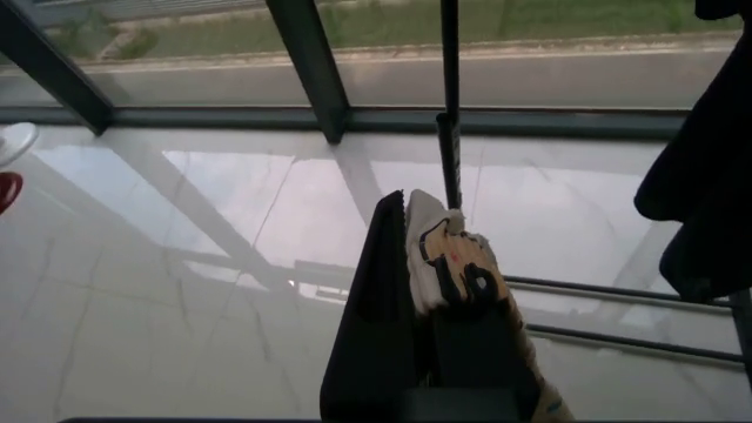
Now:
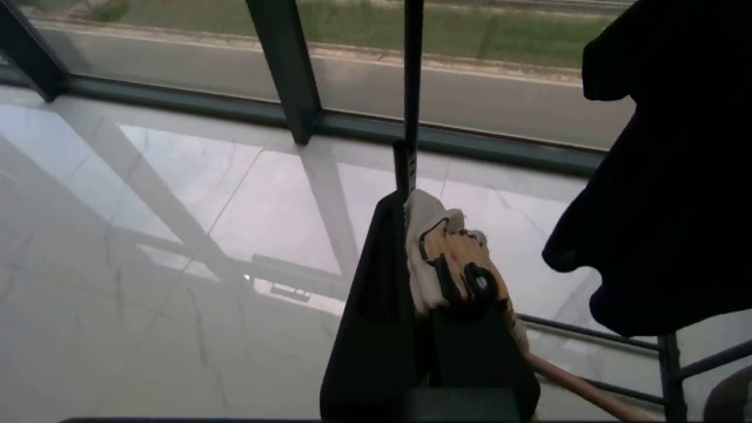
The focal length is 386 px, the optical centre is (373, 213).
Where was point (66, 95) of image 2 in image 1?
[113, 127]
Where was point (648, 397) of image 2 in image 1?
[724, 356]
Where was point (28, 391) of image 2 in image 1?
[116, 400]
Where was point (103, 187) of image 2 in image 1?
[155, 209]
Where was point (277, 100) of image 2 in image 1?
[307, 104]
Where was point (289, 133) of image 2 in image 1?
[322, 134]
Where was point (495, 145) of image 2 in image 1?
[526, 119]
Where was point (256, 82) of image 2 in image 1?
[283, 91]
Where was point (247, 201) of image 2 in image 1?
[288, 205]
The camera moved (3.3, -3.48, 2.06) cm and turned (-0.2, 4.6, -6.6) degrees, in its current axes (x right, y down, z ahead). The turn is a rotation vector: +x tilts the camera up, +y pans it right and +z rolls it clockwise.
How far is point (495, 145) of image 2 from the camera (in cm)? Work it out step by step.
In image 1: (526, 119)
Lens distortion: small
With the camera's turn undone = (526, 119) rotated by (0.2, -4.6, 6.6) degrees = (501, 136)
Disparity in y = 136 - 145 = -9 px, too small to triangulate
Depth ≈ 149.2 cm
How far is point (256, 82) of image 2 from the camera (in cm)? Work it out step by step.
In image 1: (283, 91)
Lens distortion: small
With the camera's turn undone = (283, 91) rotated by (0.2, -4.6, 6.6) degrees = (265, 75)
Disparity in x = 265 - 256 = 9 px, too small to triangulate
Depth ≈ 167.5 cm
